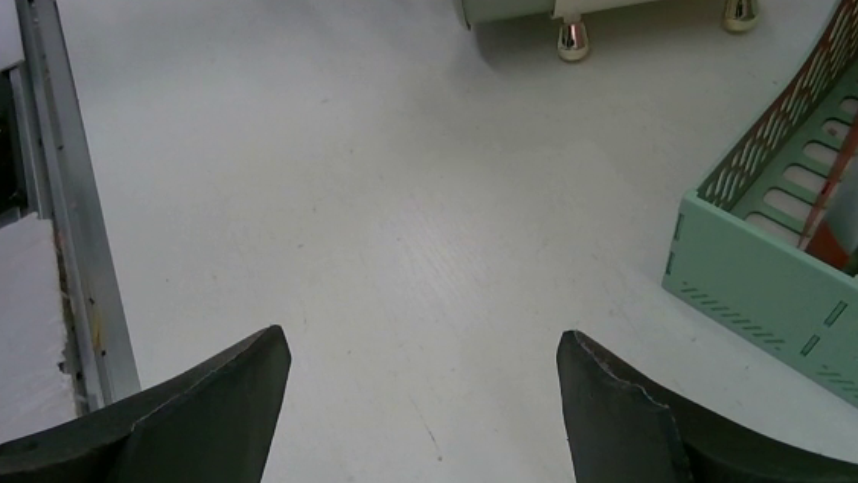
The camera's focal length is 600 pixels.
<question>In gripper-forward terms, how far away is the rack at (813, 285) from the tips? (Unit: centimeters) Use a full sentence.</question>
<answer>In the gripper's forward direction, the gap from the tips to the rack at (813, 285) measures 8.4cm.</answer>
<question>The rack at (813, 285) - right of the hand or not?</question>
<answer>Yes</answer>
